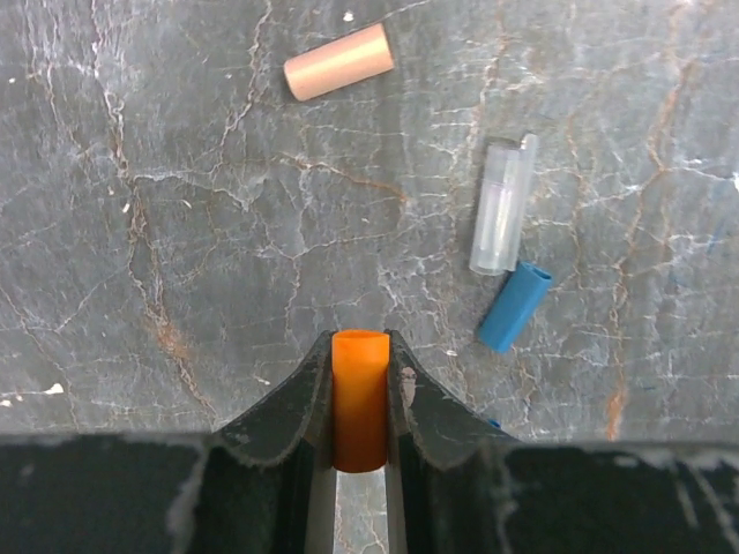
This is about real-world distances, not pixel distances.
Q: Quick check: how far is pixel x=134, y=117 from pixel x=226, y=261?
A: Around 55mm
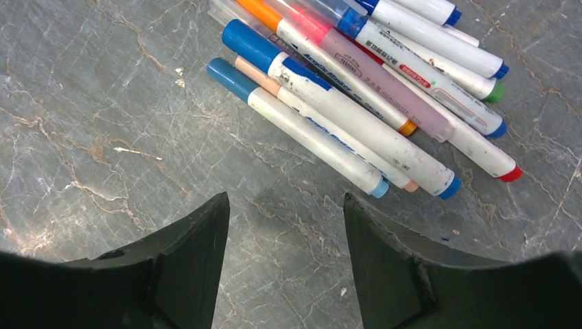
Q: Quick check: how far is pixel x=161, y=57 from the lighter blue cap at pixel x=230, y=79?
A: Around 51mm
